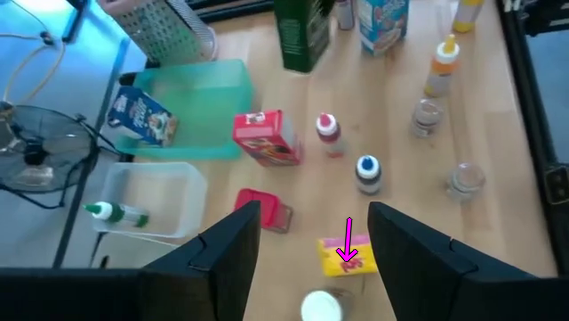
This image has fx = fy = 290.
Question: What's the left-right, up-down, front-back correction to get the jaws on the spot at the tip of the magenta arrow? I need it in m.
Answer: right by 0.053 meters, then down by 0.148 meters, then forward by 0.161 meters

